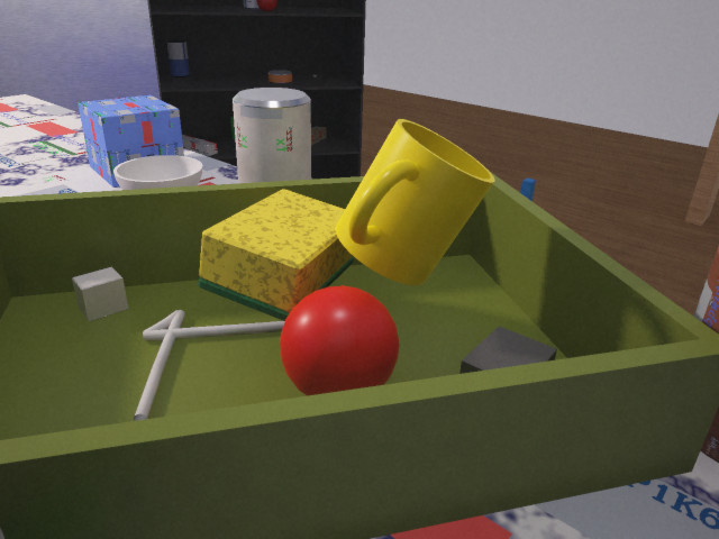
Measured from the camera, the mug @ column 412, row 203 is 12.6 inches away.
In camera coordinates, the block @ column 100, row 293 has a depth of 15.4 inches.
Ranking the bowl @ column 158, row 172 and the point at column 158, row 538 by depth, the farther comes out as the bowl @ column 158, row 172.
The z-distance from the camera to the point at column 263, row 135 is 18.9 inches.
Relative to the camera, the point at column 515, row 419 sits at a depth of 9.5 inches.
Measured from the camera, the farther of the point at column 296, row 160 and the point at column 123, row 224 is the point at column 296, row 160.
The point at column 330, row 202 sits 17.6 inches from the camera.
The point at column 91, row 265 sits 16.6 inches from the camera.
